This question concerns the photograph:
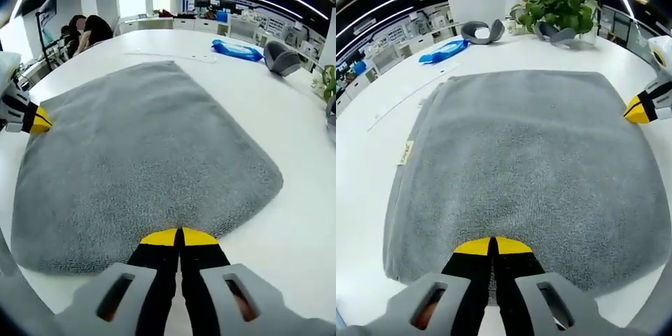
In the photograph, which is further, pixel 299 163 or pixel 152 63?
pixel 152 63

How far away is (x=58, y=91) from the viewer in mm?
284

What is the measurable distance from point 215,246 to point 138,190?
84 millimetres

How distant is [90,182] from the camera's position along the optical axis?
0.14 m

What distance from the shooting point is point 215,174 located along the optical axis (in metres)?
0.14

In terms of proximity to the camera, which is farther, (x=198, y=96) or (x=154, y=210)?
(x=198, y=96)

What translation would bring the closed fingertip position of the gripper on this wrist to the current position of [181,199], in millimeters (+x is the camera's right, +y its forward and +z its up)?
(-5, 2, 23)

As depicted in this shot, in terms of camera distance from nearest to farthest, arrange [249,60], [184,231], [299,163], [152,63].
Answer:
[184,231], [299,163], [152,63], [249,60]

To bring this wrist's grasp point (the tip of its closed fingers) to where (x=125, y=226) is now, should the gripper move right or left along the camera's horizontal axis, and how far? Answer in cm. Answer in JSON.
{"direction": "left", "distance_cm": 5.6}

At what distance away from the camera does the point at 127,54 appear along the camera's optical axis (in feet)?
1.18

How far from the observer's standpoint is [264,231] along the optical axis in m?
0.12

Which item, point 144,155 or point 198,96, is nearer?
point 144,155

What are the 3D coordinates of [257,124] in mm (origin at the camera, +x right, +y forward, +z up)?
(131, 183, 64)

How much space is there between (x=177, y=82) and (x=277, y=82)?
11.33 inches

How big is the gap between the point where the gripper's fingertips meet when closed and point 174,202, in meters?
0.02

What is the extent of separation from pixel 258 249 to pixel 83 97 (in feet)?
1.11

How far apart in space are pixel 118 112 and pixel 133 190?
11.4 cm

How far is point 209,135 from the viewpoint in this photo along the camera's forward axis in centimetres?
16.5

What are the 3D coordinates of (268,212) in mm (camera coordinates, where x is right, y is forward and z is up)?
(105, 123, -48)

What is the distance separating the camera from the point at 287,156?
15.4 centimetres

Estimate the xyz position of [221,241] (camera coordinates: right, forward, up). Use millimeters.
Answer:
(48, 116, -67)

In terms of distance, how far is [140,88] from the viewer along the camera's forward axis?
0.711 ft

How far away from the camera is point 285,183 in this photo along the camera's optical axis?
13.6 centimetres

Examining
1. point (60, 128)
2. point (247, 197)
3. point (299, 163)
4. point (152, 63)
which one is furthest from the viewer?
point (152, 63)

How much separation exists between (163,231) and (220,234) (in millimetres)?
52

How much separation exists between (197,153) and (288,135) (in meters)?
0.16

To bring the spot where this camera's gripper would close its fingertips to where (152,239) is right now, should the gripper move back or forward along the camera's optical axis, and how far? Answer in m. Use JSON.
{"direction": "back", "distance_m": 0.039}
